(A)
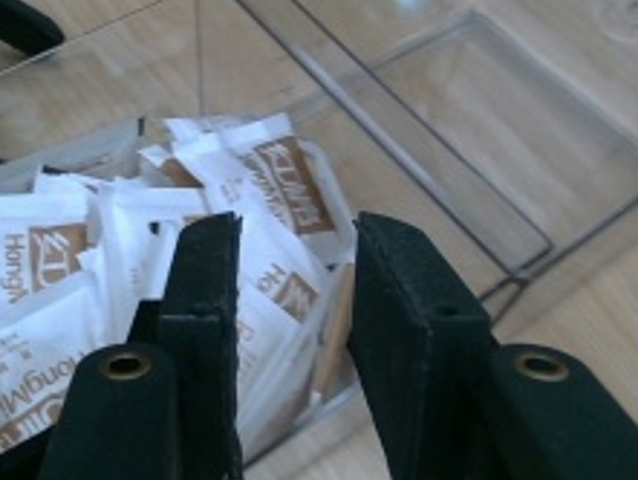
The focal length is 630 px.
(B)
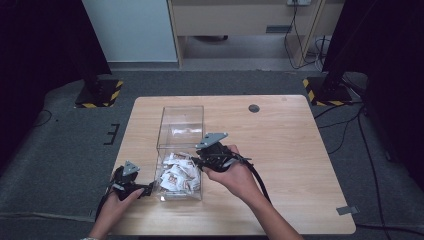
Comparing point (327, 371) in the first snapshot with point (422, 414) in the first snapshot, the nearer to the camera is point (422, 414) in the first snapshot.
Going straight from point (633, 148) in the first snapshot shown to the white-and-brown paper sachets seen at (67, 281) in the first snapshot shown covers 28.8 cm.
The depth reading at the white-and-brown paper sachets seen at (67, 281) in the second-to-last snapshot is 17.9 cm.
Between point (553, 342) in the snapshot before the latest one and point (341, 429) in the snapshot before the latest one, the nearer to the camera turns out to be point (341, 429) in the snapshot before the latest one.
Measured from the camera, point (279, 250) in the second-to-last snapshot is 21.5 cm away.
